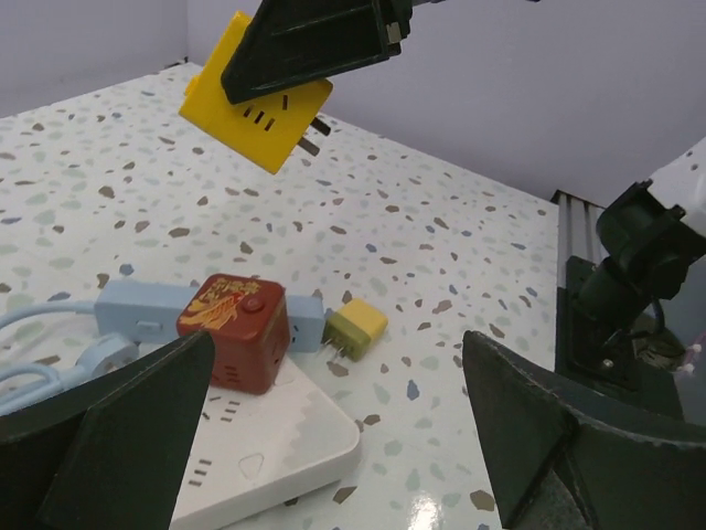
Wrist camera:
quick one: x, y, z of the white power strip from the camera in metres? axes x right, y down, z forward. (-0.052, 0.110, 0.264)
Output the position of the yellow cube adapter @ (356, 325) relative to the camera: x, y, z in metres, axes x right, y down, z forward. (-0.003, 0.049, 0.371)
